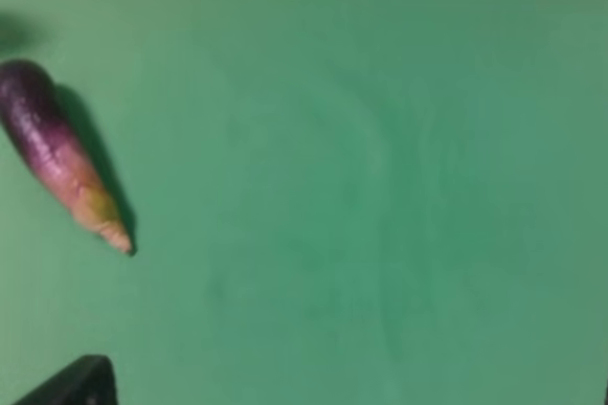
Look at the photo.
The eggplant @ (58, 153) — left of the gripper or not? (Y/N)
Y.
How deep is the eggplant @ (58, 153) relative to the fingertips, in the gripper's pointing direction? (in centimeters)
29.1 cm.
